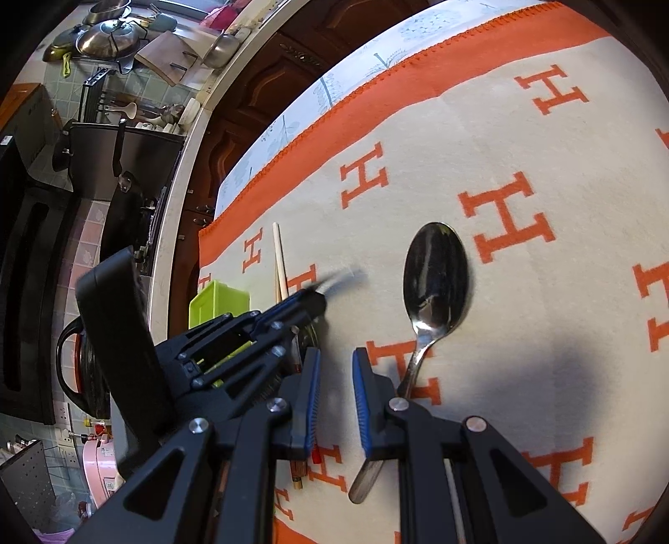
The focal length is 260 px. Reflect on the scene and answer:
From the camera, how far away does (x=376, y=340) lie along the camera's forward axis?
0.164 metres

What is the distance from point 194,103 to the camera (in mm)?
651

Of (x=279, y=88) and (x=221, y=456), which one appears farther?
(x=279, y=88)

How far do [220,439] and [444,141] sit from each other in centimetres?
20.1

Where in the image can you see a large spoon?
[436, 274]

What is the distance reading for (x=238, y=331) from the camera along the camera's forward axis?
176 millimetres

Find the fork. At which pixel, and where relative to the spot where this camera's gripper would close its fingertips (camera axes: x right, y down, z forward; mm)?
[340, 279], offset (2, -43, 65)

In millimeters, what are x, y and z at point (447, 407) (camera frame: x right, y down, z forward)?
(63, 67, 122)

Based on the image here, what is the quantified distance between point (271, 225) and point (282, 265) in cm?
6.2

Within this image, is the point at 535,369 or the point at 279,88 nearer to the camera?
the point at 535,369

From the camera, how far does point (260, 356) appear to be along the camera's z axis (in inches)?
5.34

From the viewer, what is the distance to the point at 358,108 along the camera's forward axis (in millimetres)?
208

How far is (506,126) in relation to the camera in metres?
0.112

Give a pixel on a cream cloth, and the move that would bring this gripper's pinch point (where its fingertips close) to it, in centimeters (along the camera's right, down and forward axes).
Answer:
(522, 125), offset (11.7, -13.9, -2.5)

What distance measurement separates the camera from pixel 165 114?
674mm

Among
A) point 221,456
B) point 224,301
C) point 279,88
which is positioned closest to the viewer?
point 221,456

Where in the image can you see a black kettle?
(79, 368)

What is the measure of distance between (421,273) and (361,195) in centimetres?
9.5

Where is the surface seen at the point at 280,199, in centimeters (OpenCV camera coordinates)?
(-6.3, -10.2, 27.6)

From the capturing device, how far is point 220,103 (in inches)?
23.52

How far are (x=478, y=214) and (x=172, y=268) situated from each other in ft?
1.750
